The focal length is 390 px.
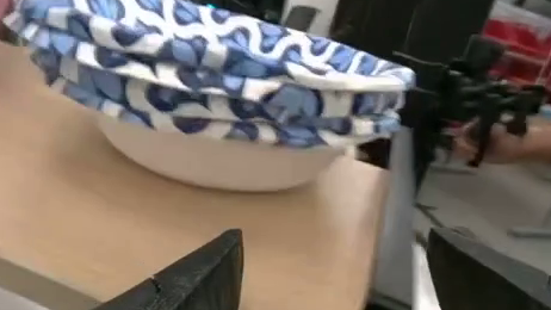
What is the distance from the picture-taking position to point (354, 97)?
0.493 feet

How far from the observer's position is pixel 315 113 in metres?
0.146

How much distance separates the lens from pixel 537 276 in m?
0.071

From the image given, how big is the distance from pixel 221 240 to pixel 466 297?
59 mm

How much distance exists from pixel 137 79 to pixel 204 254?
79 millimetres

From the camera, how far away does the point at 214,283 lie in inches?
3.11

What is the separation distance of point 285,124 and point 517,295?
0.099 metres

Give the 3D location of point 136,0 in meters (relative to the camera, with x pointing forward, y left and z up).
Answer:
(0.234, 0.080, 0.089)

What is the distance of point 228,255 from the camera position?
8.9 centimetres

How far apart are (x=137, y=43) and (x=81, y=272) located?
0.247 feet

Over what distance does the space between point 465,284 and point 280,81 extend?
86 millimetres

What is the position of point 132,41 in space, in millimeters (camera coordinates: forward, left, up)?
(130, 46, 37)

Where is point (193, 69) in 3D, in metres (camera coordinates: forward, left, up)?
(0.132, 0.027, 0.028)

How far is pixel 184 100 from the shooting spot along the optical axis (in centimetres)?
14.1

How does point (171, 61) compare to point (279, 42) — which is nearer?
point (171, 61)

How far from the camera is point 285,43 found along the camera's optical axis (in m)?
0.278

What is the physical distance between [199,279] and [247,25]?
237mm

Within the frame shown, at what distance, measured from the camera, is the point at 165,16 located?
9.74 inches

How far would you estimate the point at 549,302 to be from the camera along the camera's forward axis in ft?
0.196
